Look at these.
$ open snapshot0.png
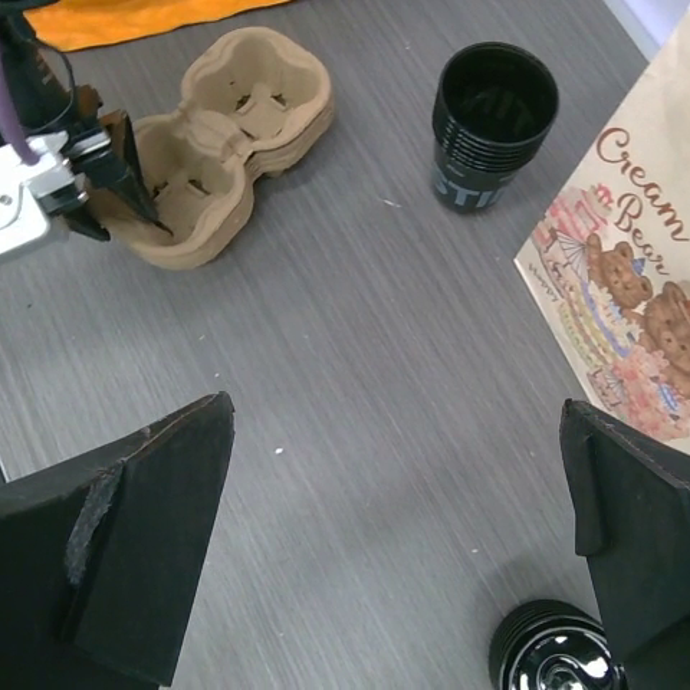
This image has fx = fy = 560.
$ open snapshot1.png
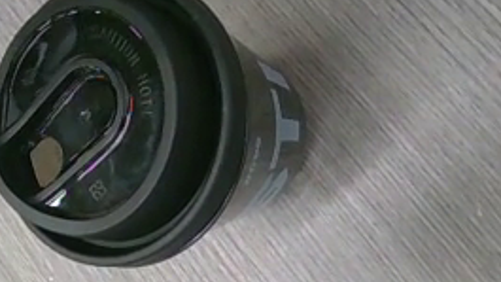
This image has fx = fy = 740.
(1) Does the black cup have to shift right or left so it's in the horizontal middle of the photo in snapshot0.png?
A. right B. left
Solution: B
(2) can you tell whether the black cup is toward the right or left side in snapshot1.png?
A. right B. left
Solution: B
